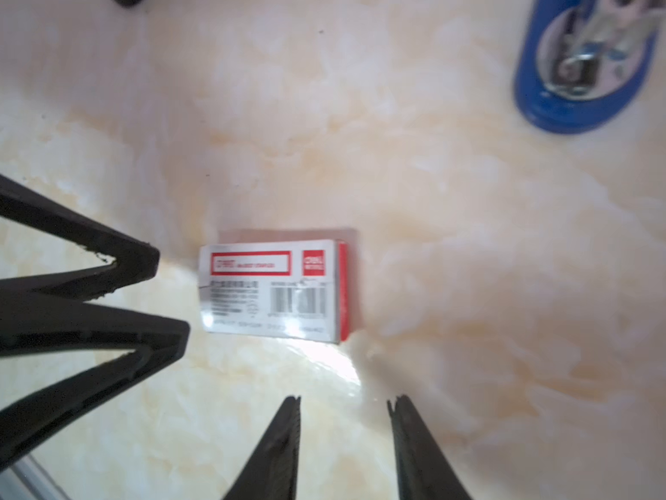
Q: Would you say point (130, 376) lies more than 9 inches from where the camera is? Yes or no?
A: no
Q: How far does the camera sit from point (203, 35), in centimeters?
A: 15.5 centimeters
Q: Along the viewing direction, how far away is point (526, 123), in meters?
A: 0.102 meters
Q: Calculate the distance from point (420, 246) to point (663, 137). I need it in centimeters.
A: 8.3 centimeters
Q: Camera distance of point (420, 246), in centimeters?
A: 11.6 centimeters
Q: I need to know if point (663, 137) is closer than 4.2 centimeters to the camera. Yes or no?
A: no
